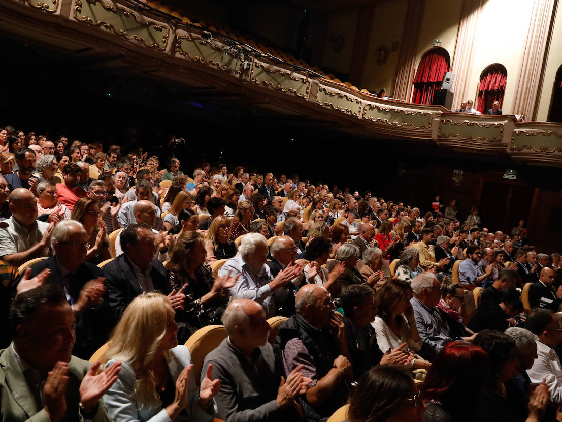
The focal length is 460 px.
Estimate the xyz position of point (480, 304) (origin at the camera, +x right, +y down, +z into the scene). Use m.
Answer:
(1.75, 0.82, 4.04)

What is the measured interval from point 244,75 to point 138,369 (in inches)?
297

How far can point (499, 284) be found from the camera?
13.7 ft

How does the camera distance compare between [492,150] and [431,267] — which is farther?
[492,150]

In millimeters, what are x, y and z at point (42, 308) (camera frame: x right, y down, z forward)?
(-669, 273, 1264)

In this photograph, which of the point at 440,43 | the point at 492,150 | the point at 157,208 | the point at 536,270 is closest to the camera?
the point at 157,208

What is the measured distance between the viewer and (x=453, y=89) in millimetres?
12337

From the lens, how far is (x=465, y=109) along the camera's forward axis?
1136 cm

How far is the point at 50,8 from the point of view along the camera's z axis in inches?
235

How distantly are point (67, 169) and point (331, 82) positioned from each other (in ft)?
24.4

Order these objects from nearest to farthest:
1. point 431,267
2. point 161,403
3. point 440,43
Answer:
point 161,403
point 431,267
point 440,43

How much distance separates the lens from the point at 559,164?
33.0 feet

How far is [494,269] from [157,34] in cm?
603

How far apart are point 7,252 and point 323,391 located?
1799mm

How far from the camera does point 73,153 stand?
6155 millimetres

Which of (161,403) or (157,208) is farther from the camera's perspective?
(157,208)

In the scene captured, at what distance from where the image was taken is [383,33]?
13.7 meters

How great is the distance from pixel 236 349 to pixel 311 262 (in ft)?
5.10

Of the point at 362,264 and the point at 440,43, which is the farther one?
the point at 440,43

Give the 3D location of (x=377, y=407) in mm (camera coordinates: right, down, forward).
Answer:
(305, 616, 1432)

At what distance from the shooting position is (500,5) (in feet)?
38.4

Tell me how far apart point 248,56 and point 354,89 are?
139 inches

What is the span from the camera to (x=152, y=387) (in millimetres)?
1499
